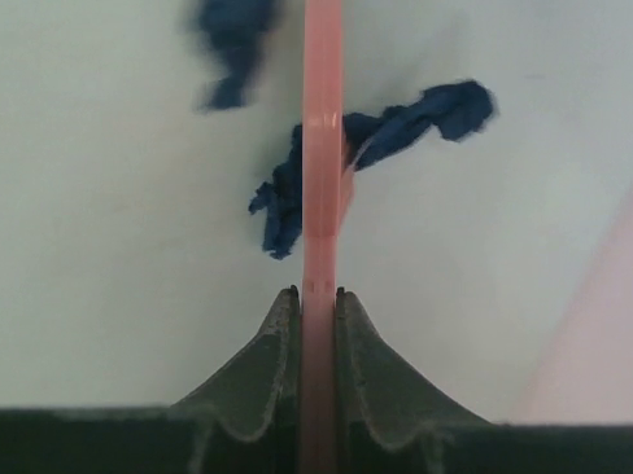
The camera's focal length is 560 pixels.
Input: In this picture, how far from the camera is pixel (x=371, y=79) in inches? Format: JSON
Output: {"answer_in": 10.0}
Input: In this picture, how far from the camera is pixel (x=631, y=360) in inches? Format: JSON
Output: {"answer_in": 18.5}
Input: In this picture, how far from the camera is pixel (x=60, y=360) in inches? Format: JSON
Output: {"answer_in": 8.3}
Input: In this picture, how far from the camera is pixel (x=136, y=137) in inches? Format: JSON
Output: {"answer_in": 7.7}
